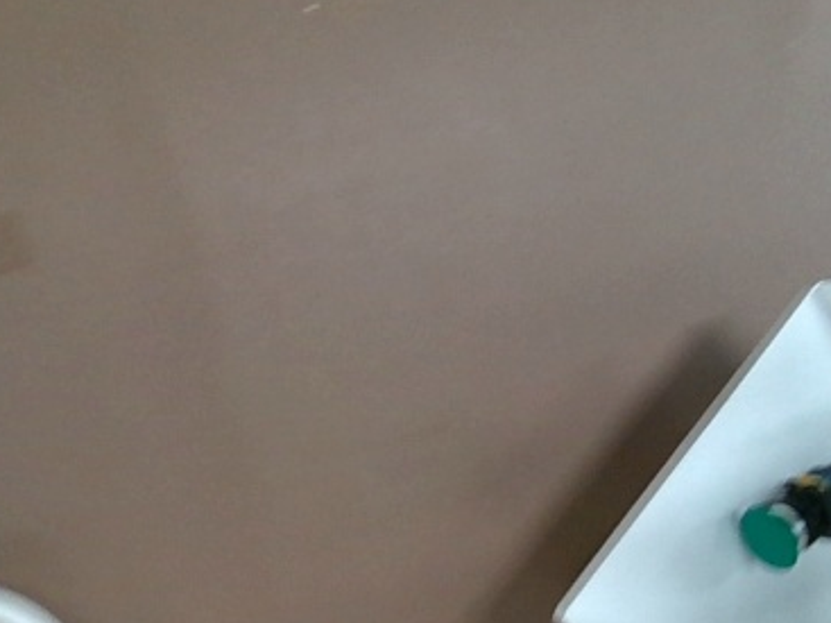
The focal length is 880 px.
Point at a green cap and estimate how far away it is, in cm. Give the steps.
Position in the image: (775, 535)
Endpoints: (741, 535), (804, 535)
Apparent span = 804 - 741 = 63 px
True span ≈ 3.5 cm
Distance from the camera = focal length * true span / apparent span = 880 * 3.5 / 63 = 48.9 cm
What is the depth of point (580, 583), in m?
0.483
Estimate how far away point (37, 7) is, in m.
0.460
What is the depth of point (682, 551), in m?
0.518
